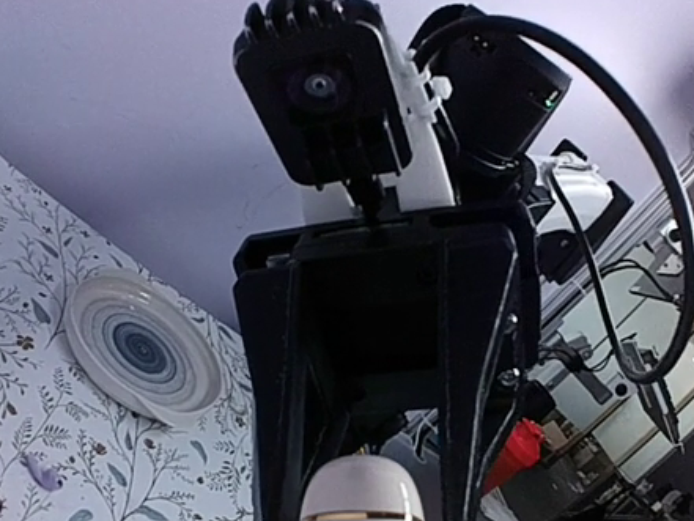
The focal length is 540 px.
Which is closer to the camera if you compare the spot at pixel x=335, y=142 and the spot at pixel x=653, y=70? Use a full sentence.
When the spot at pixel x=335, y=142 and the spot at pixel x=653, y=70 are compared by distance to the camera, the closer is the spot at pixel x=335, y=142.
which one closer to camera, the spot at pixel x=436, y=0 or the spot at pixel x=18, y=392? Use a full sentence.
Of the spot at pixel x=18, y=392 and the spot at pixel x=436, y=0, the one nearer the lens is the spot at pixel x=18, y=392.
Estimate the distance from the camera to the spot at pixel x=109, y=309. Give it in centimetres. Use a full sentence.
Measured from the camera, the spot at pixel x=109, y=309 is 52.3cm away.
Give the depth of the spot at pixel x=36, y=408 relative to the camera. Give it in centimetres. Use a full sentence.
From the viewpoint of this photo, the spot at pixel x=36, y=408 is 36.3cm away.
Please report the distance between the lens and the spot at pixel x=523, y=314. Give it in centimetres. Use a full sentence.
The range from the camera to the spot at pixel x=523, y=314 is 17.6cm.
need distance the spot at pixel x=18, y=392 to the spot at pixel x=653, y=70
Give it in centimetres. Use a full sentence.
The Euclidean distance from the spot at pixel x=18, y=392 to the spot at pixel x=653, y=70 measures 89.3cm.
